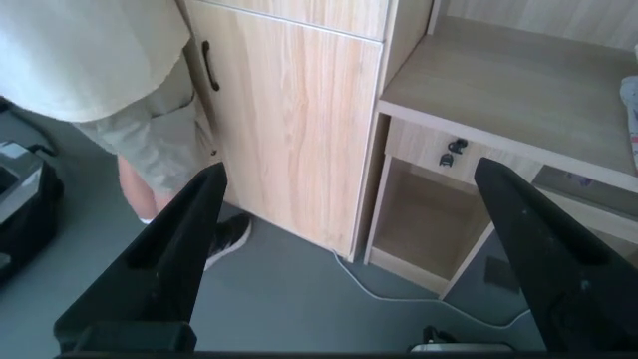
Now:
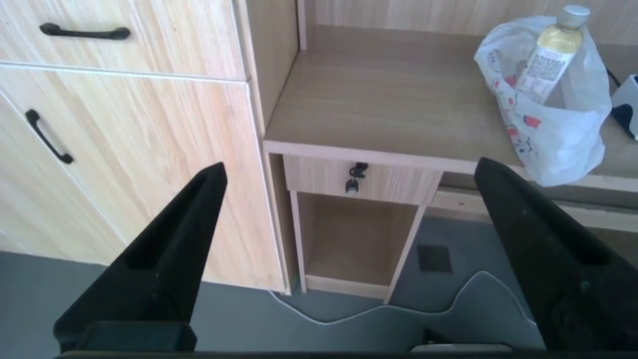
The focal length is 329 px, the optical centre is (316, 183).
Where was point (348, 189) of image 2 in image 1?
[442, 163]
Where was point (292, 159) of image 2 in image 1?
[398, 122]
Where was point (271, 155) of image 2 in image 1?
[381, 115]
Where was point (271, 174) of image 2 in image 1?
[375, 133]
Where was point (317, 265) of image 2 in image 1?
[385, 241]
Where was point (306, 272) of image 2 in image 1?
[373, 244]
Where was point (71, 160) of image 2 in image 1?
[218, 88]
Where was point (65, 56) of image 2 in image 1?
[246, 0]
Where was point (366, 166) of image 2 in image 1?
[466, 143]
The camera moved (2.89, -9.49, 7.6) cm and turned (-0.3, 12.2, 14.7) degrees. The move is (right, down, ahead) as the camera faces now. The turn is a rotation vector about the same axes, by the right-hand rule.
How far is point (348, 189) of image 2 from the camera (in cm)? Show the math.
In image 1: (442, 163)
Lens distortion: small
With the camera's turn undone = (442, 163) rotated by (0.3, -12.2, -14.7) degrees = (359, 141)
Shift in y = 141 - 189 = -48 px
Pixels from centre = 141 - 183 = -42 px
Depth = (focal length · move down - pixels from centre · move ahead) / shift = (329 · (-9.49) - (-42) · 7.6) / (-48) = (-3122.21 - (-319.2)) / (-48) = -2803.01 / (-48) = 58.4 cm
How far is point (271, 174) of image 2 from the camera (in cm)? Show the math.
In image 1: (375, 133)
Lens distortion: small
With the camera's turn undone = (375, 133) rotated by (0.3, -12.2, -14.7) degrees = (290, 128)
Shift in y = 128 - 174 = -46 px
Pixels from centre = 128 - 183 = -55 px
Depth = (focal length · move down - pixels from centre · move ahead) / shift = (329 · (-9.49) - (-55) · 7.6) / (-46) = (-3122.21 - (-418)) / (-46) = -2704.21 / (-46) = 58.8 cm
